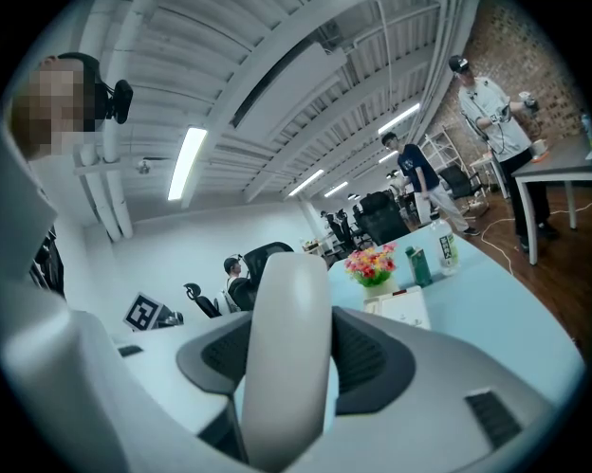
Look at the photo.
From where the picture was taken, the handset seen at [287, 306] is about 0.093 metres away.
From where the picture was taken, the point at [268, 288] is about 0.099 metres away.
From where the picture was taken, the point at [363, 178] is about 4.419 metres away.
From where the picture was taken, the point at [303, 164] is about 3.611 metres away.
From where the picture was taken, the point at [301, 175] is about 4.061 metres away.
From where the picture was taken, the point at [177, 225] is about 2.224 metres away.
